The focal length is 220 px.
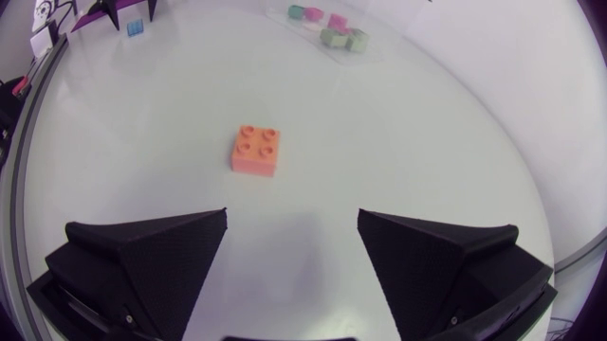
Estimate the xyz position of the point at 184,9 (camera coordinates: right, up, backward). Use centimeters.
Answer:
(-24.7, 33.5, -34.9)

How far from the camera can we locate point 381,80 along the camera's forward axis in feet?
0.963

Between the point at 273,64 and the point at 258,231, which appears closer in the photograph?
the point at 258,231

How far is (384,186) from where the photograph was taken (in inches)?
7.10

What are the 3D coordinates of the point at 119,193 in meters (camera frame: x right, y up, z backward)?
(-0.136, -0.026, -0.125)

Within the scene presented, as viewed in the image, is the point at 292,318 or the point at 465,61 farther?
the point at 465,61

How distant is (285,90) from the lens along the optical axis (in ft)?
0.745

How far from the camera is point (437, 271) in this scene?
0.147 ft

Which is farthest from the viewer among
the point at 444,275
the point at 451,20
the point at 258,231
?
the point at 451,20

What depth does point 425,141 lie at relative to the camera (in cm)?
23.3

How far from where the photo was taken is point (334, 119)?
0.215 meters

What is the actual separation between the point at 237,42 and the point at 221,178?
22.7cm

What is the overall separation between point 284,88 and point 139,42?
0.273 m

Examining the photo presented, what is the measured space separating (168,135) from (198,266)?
0.436ft

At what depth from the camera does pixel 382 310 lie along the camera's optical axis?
11.7 centimetres

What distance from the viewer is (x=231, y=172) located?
0.518 feet

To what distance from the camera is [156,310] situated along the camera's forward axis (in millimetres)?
42

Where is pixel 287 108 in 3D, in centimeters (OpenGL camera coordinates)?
(-0.7, 5.1, -21.1)

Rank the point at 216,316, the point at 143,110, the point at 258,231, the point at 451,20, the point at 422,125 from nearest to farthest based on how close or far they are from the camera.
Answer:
the point at 216,316
the point at 258,231
the point at 143,110
the point at 422,125
the point at 451,20

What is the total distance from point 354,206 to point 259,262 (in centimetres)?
8.4

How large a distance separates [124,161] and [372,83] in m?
0.309

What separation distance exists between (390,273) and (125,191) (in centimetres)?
17.8

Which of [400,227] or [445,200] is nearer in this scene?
[400,227]
